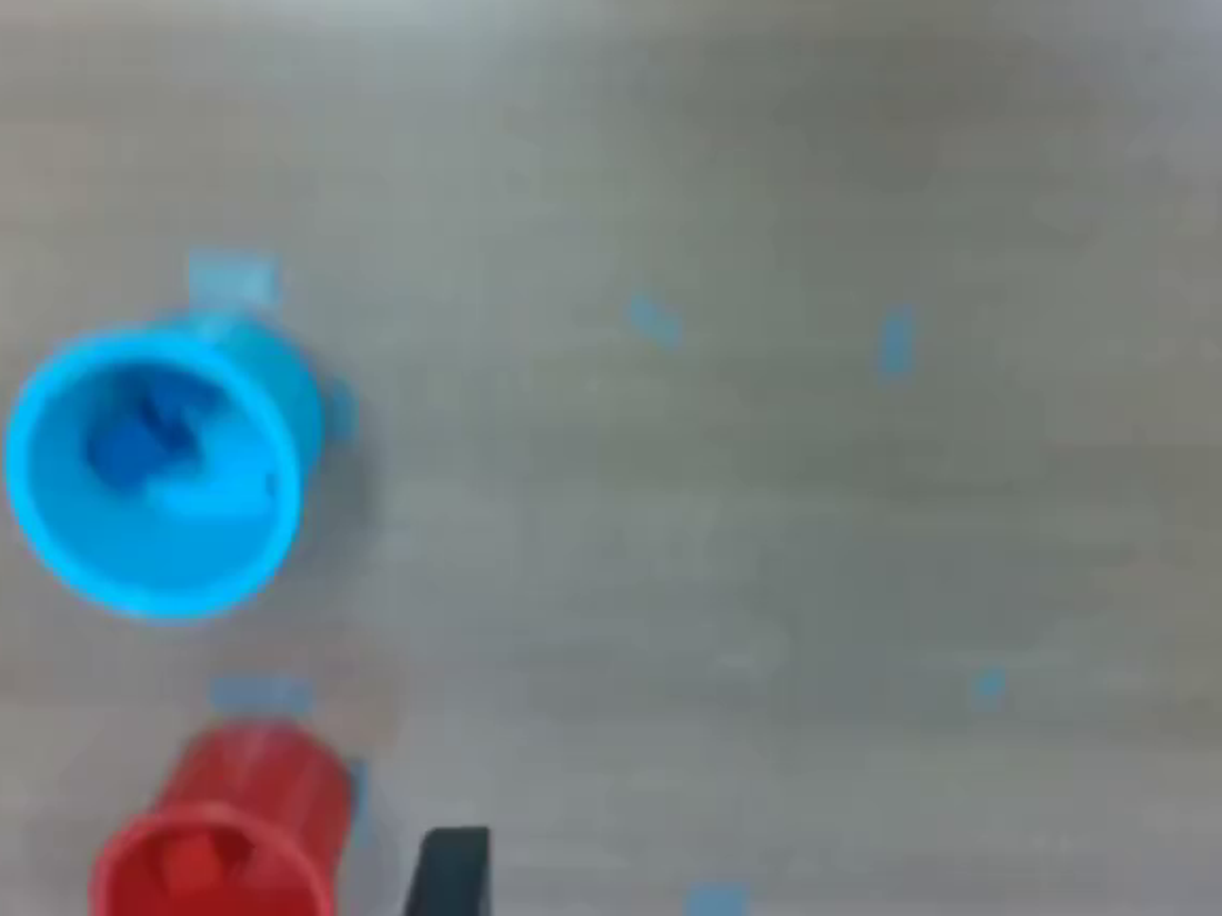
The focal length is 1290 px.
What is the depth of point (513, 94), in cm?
46.9
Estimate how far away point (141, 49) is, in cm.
46.8
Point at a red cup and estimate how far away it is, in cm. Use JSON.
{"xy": [241, 787], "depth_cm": 52.1}
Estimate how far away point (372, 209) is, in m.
0.485
